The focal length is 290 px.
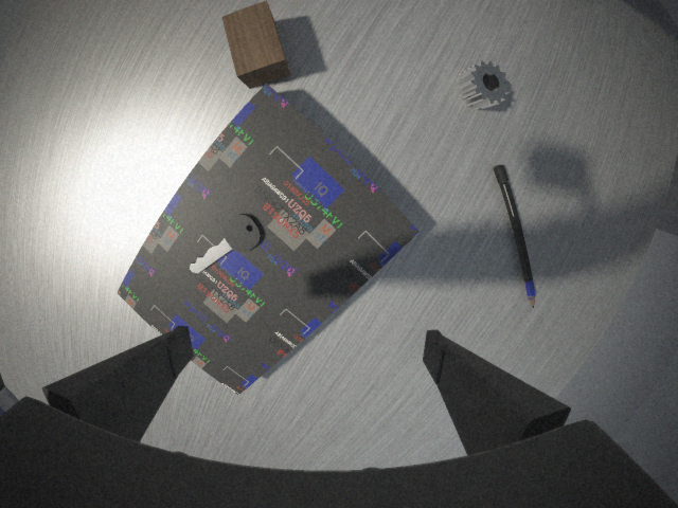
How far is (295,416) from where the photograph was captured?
24.1 cm

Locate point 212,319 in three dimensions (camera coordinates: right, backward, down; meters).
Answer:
(-0.086, -0.181, 0.044)

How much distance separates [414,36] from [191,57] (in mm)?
155

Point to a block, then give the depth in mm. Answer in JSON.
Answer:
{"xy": [255, 44], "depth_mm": 129}

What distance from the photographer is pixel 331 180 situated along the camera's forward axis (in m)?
0.16

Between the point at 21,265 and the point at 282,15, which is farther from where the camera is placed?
the point at 21,265

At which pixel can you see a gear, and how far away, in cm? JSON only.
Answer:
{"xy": [476, 88], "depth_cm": 14.4}

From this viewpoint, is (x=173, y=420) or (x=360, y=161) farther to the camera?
(x=173, y=420)

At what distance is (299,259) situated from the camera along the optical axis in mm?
171

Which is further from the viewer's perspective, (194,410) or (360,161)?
(194,410)

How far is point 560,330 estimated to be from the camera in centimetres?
22.8

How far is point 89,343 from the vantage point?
0.22 meters

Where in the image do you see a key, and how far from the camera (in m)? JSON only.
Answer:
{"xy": [231, 240], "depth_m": 0.163}

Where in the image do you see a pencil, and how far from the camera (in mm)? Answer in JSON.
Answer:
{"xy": [516, 230], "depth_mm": 188}

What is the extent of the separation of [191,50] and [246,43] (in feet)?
0.20

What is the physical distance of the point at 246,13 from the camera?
4.80 inches

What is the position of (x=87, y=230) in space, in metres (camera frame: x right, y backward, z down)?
(-0.216, -0.182, -0.020)

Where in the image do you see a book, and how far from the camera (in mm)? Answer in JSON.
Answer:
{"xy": [292, 255], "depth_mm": 170}

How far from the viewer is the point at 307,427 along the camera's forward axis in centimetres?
24.6

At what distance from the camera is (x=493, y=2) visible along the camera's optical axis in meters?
0.14

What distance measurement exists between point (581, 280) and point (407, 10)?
0.916 ft

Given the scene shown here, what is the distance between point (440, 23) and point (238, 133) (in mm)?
158
